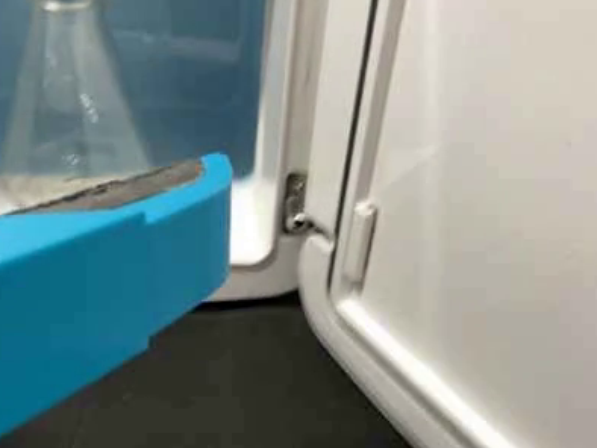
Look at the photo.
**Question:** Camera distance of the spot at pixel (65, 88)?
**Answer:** Its depth is about 33.2 centimetres.

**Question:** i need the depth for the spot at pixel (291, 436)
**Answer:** The spot at pixel (291, 436) sits about 27.5 centimetres away.

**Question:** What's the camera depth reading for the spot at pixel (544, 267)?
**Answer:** The camera is 20.5 centimetres from the spot at pixel (544, 267).

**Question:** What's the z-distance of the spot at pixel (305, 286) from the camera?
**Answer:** I'd say 32.8 centimetres.

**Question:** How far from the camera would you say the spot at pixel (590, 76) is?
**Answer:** It's roughly 18.4 centimetres from the lens.

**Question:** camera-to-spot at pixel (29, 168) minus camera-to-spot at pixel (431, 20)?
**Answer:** My estimate is 11.6 centimetres.

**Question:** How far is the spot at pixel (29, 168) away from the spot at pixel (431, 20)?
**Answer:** Approximately 22.2 centimetres.

